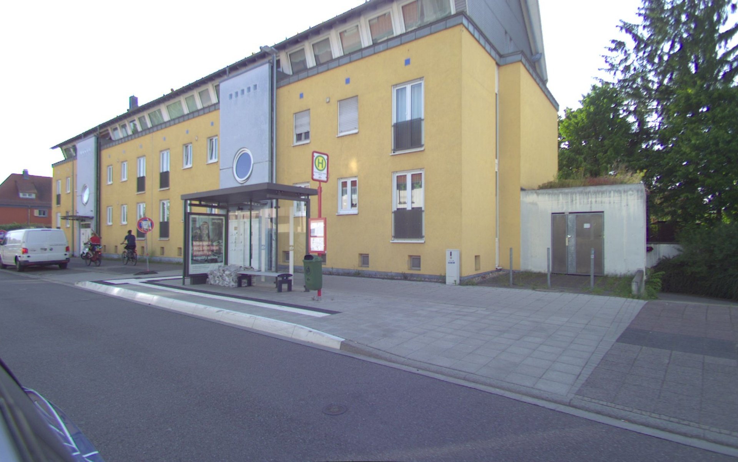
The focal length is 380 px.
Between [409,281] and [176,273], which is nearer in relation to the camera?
[409,281]

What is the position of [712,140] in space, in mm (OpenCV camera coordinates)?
(17242, -4286, 18936)

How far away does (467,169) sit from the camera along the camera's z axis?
11306mm

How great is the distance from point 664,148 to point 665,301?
65.1 ft

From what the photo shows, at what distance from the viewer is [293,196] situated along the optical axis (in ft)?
32.7

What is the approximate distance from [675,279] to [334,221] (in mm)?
18106

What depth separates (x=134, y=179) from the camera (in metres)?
24.2

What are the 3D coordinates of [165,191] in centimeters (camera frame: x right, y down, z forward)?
(-1125, -212, 2180)

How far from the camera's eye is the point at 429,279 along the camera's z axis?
1164 centimetres

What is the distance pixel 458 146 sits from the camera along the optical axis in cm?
1115

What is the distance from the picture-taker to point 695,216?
2129cm

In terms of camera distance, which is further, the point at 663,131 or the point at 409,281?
the point at 663,131

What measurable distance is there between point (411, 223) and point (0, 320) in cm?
979

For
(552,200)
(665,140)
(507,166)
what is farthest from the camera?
(665,140)

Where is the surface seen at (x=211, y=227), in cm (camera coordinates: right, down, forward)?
(-466, -6, 1182)

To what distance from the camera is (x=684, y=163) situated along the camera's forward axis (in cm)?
2035

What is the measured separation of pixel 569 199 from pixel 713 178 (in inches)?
499

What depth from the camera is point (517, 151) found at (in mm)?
13506

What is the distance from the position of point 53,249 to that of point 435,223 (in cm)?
1805

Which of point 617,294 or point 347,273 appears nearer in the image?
point 617,294

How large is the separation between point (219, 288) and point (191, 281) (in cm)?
111

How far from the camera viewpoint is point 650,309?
22.6 feet

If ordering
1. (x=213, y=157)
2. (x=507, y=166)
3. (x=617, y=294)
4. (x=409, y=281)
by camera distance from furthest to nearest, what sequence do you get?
(x=213, y=157), (x=507, y=166), (x=409, y=281), (x=617, y=294)
